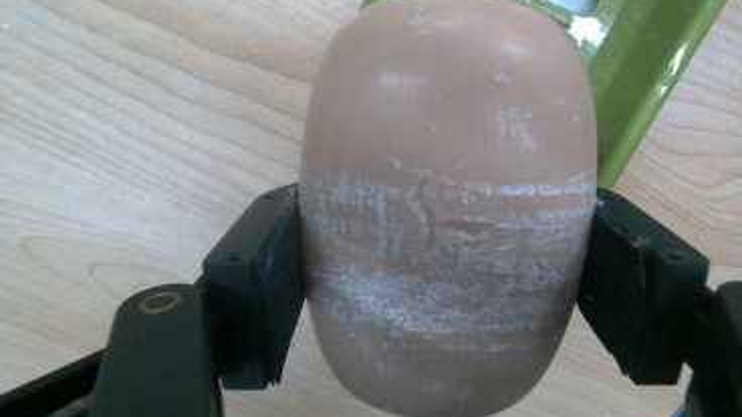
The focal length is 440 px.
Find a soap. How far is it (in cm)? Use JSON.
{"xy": [448, 182], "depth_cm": 6.8}
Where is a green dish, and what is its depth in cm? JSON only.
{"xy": [636, 7], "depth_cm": 14.5}
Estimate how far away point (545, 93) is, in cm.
6.9
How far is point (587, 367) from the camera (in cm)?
18.9
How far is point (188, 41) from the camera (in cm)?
15.8
